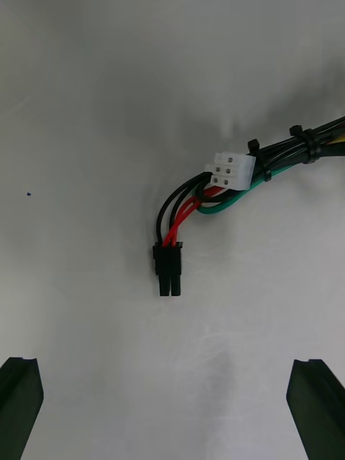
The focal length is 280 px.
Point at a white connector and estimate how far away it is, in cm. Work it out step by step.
Position in the image: (226, 169)
Edges: (226, 187), (232, 153)
Apparent size = √((232 - 226)² + (187 - 153)²) = 35 px
Physical size ≈ 1.3 cm
Distance from the camera = focal length × physical size / apparent size = 280 × 1.3 / 35 = 10.4 cm
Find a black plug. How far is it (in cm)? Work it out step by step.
Position in the image: (168, 266)
Edges: (155, 269), (181, 269)
Apparent size = 181 - 155 = 26 px
Physical size ≈ 1.3 cm
Distance from the camera = focal length × physical size / apparent size = 280 × 1.3 / 26 = 14.0 cm
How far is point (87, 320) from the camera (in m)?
0.151
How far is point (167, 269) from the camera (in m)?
0.138
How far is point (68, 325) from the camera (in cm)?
15.0
